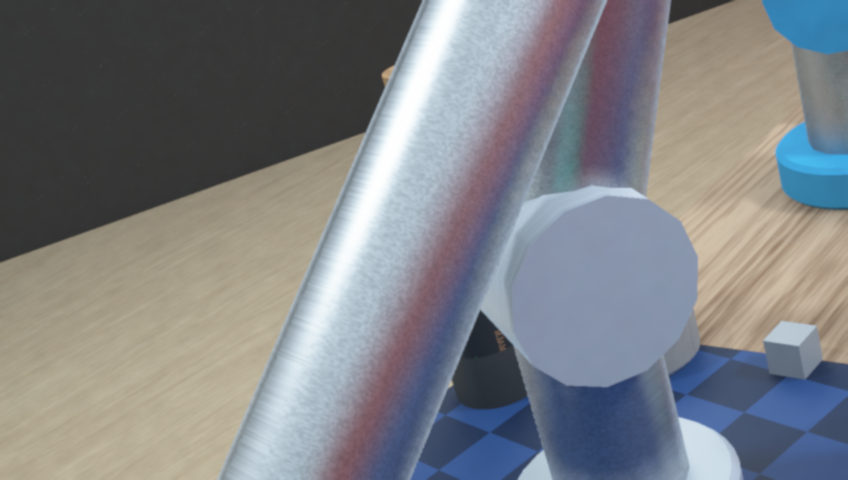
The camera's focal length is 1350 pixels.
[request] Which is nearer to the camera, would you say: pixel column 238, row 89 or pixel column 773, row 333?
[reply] Pixel column 773, row 333
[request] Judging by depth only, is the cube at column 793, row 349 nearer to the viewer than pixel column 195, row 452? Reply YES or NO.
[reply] YES
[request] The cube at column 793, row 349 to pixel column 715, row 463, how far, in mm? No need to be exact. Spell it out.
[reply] One hundred thirty-five millimetres
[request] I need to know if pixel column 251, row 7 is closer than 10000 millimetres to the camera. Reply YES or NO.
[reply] YES
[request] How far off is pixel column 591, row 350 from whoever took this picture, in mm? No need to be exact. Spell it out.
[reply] Six hundred thirty-two millimetres
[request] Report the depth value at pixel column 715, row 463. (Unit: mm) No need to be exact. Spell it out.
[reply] Seven hundred twelve millimetres
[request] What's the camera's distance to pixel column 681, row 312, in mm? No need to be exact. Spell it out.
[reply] Six hundred forty millimetres
